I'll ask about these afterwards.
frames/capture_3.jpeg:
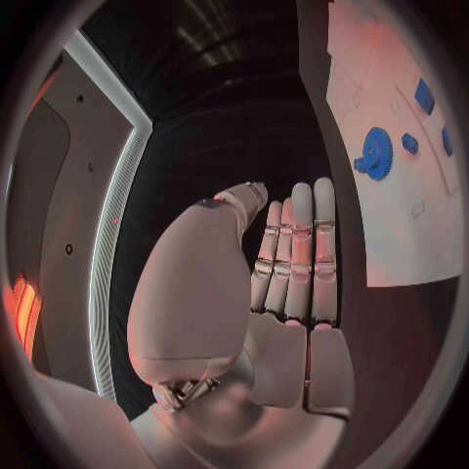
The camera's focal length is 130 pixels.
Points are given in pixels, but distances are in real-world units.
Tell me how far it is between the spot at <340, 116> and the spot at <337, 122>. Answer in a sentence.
Between the spot at <340, 116> and the spot at <337, 122>, the distance is 2.2 cm.
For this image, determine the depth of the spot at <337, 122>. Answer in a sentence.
The z-distance from the camera to the spot at <337, 122> is 23.5 cm.
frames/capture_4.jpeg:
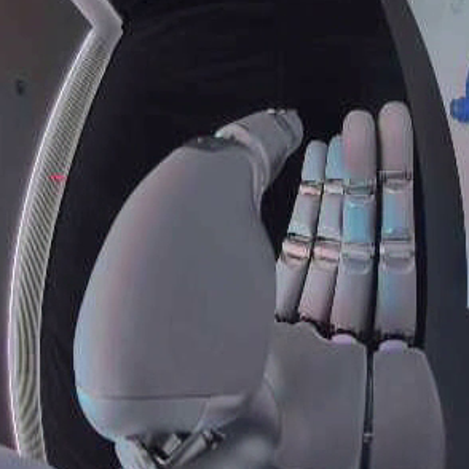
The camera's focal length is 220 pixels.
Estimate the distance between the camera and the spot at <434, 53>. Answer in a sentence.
The estimated depth of the spot at <434, 53> from the camera is 17.1 cm.
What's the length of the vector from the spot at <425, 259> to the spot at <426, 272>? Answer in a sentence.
The distance from the spot at <425, 259> to the spot at <426, 272> is 1.7 cm.
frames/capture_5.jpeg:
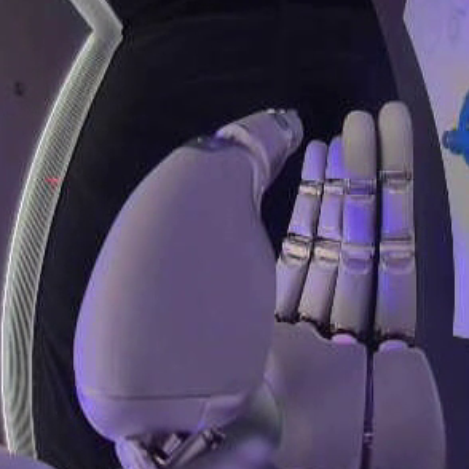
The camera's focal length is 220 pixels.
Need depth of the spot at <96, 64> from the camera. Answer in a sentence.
The spot at <96, 64> appears at a camera distance of 117.7 cm.
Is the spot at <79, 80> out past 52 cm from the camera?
yes
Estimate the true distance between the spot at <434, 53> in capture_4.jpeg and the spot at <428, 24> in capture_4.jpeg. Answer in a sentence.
Going straight from the spot at <434, 53> in capture_4.jpeg to the spot at <428, 24> in capture_4.jpeg covers 4.2 cm.
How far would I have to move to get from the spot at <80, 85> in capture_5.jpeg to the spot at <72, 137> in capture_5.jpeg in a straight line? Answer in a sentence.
From the spot at <80, 85> in capture_5.jpeg to the spot at <72, 137> in capture_5.jpeg it is 32.8 cm.
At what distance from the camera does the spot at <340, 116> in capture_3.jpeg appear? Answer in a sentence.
The camera is separated from the spot at <340, 116> in capture_3.jpeg by 21.4 cm.
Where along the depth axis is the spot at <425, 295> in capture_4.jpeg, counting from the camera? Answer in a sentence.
The spot at <425, 295> in capture_4.jpeg appears at a camera distance of 25.1 cm.
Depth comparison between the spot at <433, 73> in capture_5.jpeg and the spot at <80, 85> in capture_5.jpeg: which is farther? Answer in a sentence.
Of the spot at <433, 73> in capture_5.jpeg and the spot at <80, 85> in capture_5.jpeg, the one sitting further away is the spot at <80, 85> in capture_5.jpeg.
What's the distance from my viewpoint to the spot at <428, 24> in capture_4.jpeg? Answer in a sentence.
The camera sees the spot at <428, 24> in capture_4.jpeg at a depth of 16.8 cm.
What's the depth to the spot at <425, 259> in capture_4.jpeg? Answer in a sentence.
Seen from the camera, the spot at <425, 259> in capture_4.jpeg lies at a depth of 25.8 cm.
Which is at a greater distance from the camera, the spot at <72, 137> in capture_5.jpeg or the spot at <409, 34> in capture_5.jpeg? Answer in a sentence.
Ranking the spot at <72, 137> in capture_5.jpeg and the spot at <409, 34> in capture_5.jpeg by depth, the farther comes out as the spot at <72, 137> in capture_5.jpeg.
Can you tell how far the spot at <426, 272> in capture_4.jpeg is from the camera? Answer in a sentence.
The range from the camera to the spot at <426, 272> in capture_4.jpeg is 25.1 cm.
